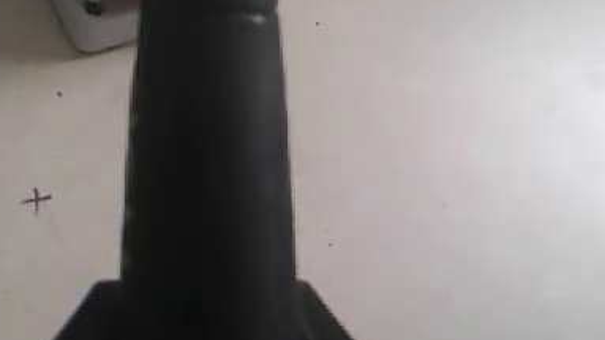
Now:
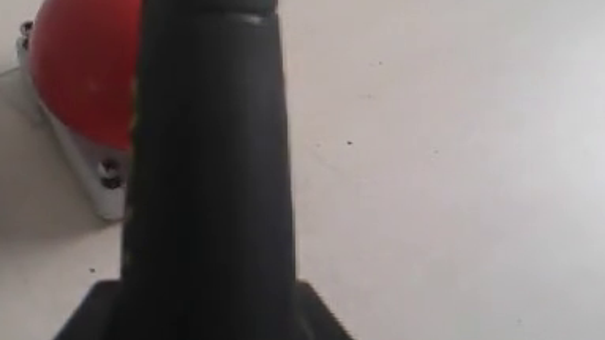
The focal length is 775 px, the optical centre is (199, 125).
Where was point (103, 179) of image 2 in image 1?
[87, 4]
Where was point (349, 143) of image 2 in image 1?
[320, 26]
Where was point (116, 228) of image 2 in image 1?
[87, 62]
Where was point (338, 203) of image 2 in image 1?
[302, 77]
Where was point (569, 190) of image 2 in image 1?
[511, 103]
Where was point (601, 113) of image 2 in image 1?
[549, 41]
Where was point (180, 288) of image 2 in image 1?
on the gripper
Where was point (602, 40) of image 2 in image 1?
out of view
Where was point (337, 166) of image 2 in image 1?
[305, 45]
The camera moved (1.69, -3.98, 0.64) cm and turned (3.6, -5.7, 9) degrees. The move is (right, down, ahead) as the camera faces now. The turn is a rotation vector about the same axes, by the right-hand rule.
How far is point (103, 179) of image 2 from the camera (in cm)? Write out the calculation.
Same point in image 1: (87, 4)
Lens distortion: small
With the camera's turn undone = (87, 4) rotated by (-3.6, 5.7, -9) degrees = (152, 67)
Parallax in y = 67 - 179 = -112 px
Pixels from centre = 67 - 125 = -58 px
Depth = (focal length * move down - pixels from centre * move ahead) / parallax = (775 * (-3.98) - (-58) * 0.64) / (-112) = (-3084.5 - (-37.12)) / (-112) = -3047.38 / (-112) = 27.2 cm
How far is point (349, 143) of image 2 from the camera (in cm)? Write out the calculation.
Same point in image 1: (320, 26)
Lens distortion: small
With the camera's turn undone = (320, 26) rotated by (-3.6, 5.7, -9) degrees = (386, 50)
Parallax in y = 50 - 143 = -93 px
Pixels from centre = 50 - 125 = -75 px
Depth = (focal length * move down - pixels from centre * move ahead) / parallax = (775 * (-3.98) - (-75) * 0.64) / (-93) = (-3084.5 - (-48)) / (-93) = -3036.5 / (-93) = 32.7 cm
